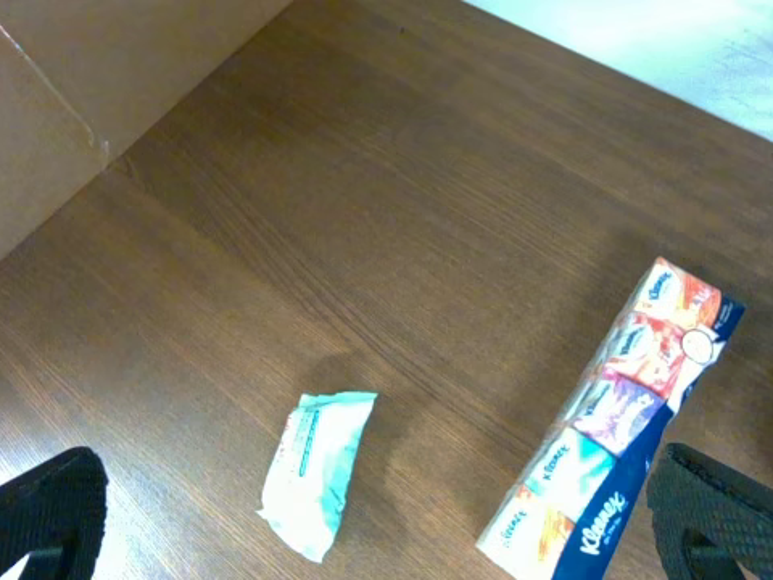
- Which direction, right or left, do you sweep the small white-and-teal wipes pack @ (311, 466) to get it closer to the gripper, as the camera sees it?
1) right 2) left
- 1
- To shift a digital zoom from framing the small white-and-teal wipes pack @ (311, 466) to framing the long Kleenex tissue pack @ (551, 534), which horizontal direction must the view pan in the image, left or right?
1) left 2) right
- 2
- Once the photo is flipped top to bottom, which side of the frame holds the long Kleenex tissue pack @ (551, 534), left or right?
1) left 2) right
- 2
